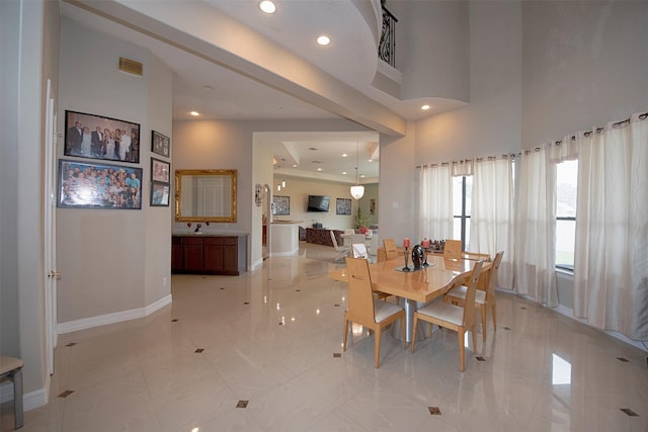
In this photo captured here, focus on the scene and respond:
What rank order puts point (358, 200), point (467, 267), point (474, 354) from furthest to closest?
1. point (358, 200)
2. point (467, 267)
3. point (474, 354)

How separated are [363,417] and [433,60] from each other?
523 cm

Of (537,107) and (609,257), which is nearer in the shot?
(609,257)

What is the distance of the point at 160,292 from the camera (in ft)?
13.1

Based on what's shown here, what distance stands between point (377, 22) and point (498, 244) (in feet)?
12.8

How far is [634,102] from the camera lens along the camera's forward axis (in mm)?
2939

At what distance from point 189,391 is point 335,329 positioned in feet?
5.44

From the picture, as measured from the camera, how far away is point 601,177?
320cm

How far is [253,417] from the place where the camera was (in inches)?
75.8

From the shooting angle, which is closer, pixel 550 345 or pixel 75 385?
pixel 75 385

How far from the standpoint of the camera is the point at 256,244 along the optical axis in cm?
677

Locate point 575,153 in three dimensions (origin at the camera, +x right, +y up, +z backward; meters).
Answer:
(3.15, 0.79, -3.56)

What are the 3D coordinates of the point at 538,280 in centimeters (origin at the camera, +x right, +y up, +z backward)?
(316, -96, -419)

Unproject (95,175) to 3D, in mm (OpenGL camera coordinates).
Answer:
(-2626, 466, -3270)

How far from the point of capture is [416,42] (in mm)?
4863

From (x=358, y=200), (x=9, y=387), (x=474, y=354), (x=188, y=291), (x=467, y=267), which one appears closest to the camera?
(x=9, y=387)

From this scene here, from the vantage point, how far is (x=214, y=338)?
310cm

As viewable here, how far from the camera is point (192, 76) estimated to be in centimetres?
425

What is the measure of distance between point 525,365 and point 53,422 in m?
3.68

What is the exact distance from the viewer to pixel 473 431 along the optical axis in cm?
182

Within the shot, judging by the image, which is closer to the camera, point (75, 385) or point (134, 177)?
point (75, 385)

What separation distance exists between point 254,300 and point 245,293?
428 mm

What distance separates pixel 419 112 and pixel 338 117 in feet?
5.60
